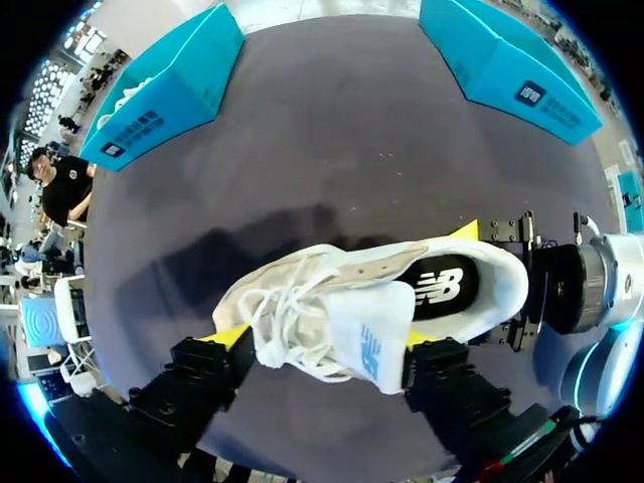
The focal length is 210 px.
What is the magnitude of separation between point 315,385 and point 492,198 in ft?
1.065

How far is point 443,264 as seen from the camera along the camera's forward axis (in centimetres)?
17.5

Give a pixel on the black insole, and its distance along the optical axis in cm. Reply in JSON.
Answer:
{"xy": [443, 286], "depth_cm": 17.3}

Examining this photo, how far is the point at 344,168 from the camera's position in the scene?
0.236 metres

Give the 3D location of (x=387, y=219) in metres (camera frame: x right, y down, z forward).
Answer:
(0.074, -0.029, 0.223)

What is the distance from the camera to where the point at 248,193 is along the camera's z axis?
252mm

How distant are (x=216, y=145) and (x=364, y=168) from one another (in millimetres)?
221

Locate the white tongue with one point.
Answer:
[368,336]

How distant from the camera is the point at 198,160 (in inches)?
10.74

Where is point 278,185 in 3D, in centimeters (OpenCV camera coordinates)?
(-5.1, -7.3, 24.6)

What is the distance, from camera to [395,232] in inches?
8.70

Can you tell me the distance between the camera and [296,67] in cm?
26.3

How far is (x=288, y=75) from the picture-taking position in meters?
0.263

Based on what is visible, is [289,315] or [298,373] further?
[298,373]

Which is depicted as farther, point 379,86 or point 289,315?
point 379,86

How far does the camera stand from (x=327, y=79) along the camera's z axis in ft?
0.824

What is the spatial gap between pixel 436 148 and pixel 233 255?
0.945 ft

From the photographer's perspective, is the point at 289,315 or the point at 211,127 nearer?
the point at 289,315

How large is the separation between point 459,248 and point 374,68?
0.304 m
